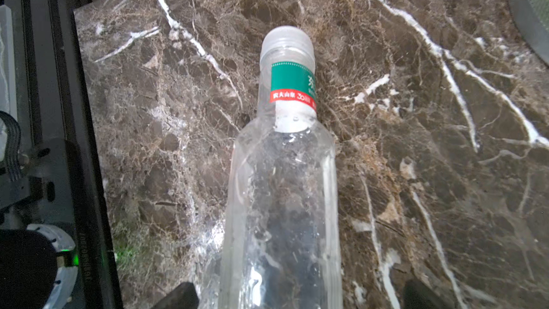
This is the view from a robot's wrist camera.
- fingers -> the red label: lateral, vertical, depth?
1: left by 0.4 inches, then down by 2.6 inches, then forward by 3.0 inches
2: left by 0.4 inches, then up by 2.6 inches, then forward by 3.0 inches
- 2
